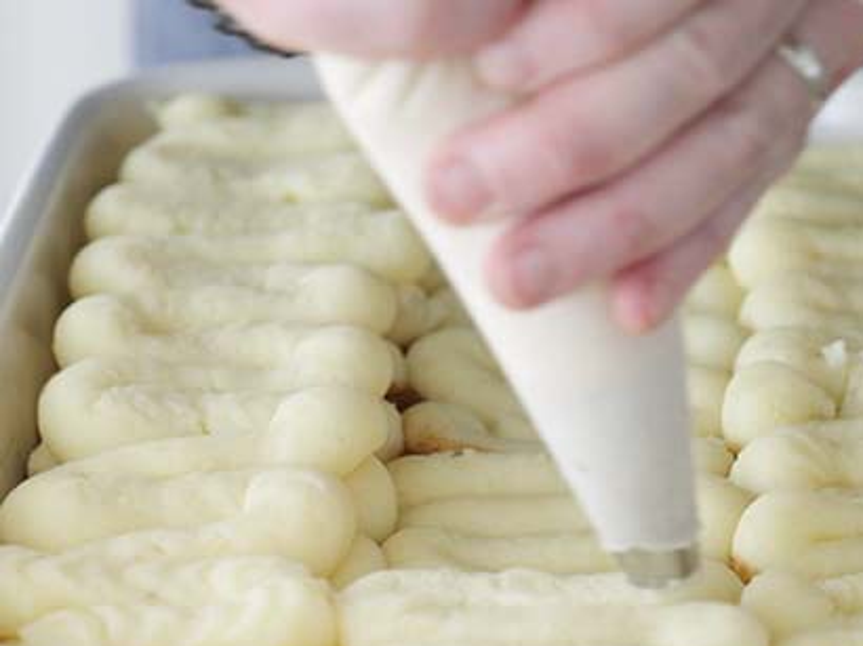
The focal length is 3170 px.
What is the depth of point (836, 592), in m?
0.957
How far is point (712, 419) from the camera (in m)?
1.060
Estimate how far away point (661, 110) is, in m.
0.805
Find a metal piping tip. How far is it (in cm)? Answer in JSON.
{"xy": [657, 564], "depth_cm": 90.3}
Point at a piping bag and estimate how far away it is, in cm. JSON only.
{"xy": [554, 341], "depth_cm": 83.1}
